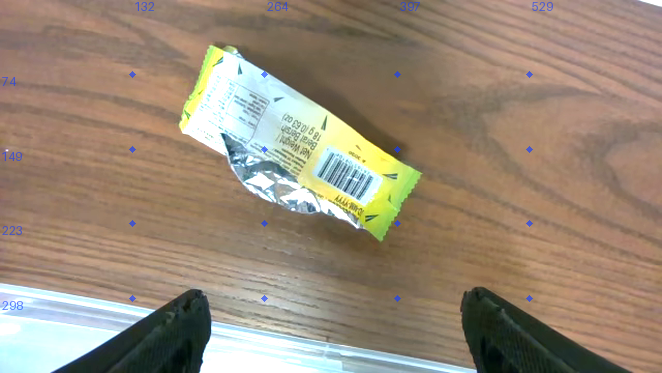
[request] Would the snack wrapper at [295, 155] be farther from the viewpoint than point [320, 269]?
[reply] No.
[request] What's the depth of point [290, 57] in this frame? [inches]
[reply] 7.7 in.
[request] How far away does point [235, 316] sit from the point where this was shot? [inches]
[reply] 7.5 in.
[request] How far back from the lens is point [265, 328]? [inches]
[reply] 7.6 in.
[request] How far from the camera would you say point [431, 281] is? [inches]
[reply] 7.9 in.
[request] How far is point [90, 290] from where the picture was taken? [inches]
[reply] 7.3 in.
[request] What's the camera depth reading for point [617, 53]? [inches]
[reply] 8.3 in.
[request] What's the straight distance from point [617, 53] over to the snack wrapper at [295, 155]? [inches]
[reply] 8.4 in.
